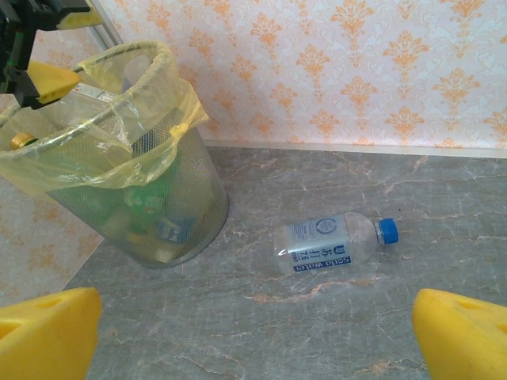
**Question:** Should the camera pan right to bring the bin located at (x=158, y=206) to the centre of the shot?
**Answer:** No.

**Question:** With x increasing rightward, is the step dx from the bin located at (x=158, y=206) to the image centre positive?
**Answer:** Yes.

